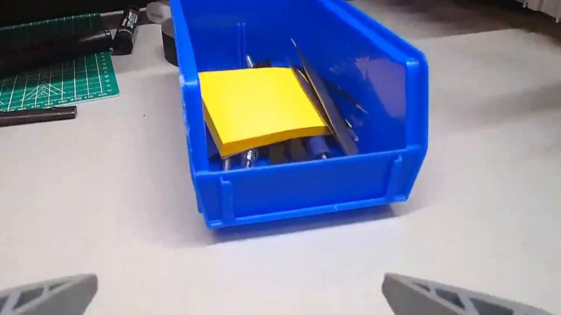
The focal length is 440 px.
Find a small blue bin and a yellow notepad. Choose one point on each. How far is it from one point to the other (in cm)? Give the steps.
Small blue bin: pixel (228, 22), depth ≈ 32.3 cm
Yellow notepad: pixel (253, 106), depth ≈ 25.5 cm
Difference across the image ≈ 7.3 cm
Depth difference = 32.3 - 25.5 = 6.8 cm
Straight-line distance = √(difference across the image² + depth difference²) = √(7.3² + 6.8²) = 10.0 cm
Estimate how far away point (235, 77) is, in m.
0.280
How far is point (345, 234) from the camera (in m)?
0.203
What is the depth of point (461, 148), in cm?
25.8
